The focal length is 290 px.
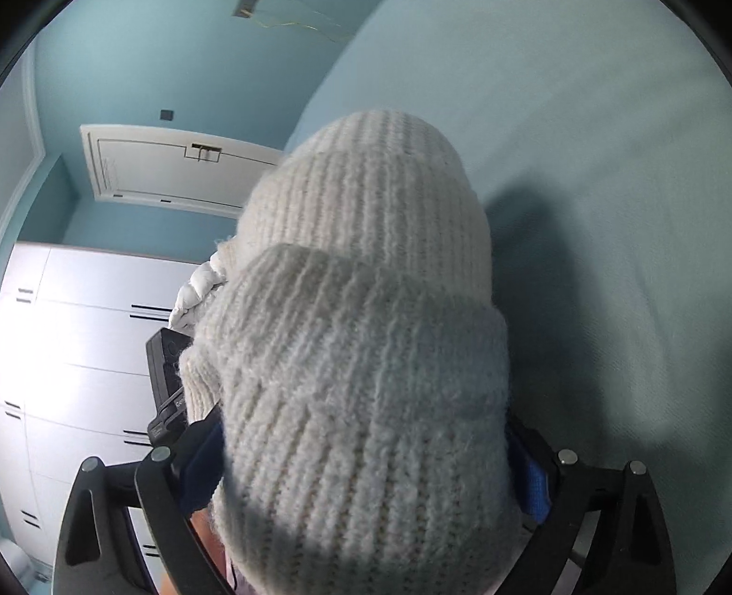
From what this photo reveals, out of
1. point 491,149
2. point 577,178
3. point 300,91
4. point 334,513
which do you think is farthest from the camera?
point 300,91

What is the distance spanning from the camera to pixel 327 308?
0.259ft

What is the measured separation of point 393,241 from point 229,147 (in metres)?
2.33

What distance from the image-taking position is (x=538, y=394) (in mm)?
139

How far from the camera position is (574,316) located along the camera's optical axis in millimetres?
129

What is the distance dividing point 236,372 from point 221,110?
7.115ft

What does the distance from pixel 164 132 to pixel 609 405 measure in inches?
100.19

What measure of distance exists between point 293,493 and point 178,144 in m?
2.50

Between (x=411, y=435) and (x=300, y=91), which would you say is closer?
(x=411, y=435)

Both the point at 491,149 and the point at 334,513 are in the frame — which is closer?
the point at 334,513

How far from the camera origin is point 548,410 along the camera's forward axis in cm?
13.1

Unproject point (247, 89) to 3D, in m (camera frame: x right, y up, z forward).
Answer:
(-0.751, 1.355, 1.391)

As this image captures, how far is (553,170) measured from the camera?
0.15 m

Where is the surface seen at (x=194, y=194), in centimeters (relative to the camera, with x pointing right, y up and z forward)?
(-159.5, 99.0, 224.3)

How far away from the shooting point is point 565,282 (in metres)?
0.14

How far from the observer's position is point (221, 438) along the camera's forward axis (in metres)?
0.08

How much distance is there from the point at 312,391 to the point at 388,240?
0.164 ft

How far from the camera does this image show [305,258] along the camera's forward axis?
0.278 ft

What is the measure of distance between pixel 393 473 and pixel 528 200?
0.595 ft

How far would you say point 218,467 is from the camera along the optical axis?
0.07m

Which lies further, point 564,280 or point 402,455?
point 564,280

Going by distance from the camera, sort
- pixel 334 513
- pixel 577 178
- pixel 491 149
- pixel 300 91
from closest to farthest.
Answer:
pixel 334 513, pixel 577 178, pixel 491 149, pixel 300 91

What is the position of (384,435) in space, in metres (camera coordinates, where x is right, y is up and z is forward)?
(0.005, -0.035, 0.067)
